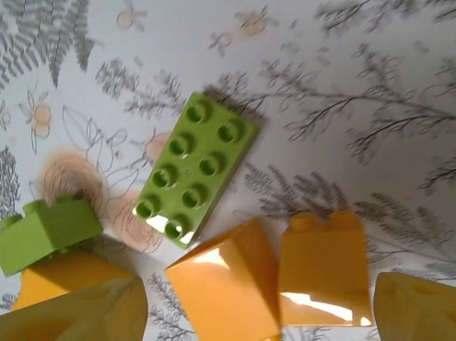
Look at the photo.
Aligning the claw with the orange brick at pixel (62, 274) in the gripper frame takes 8.7 cm left and 4.3 cm down.
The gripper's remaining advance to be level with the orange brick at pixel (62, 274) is 5.1 cm.
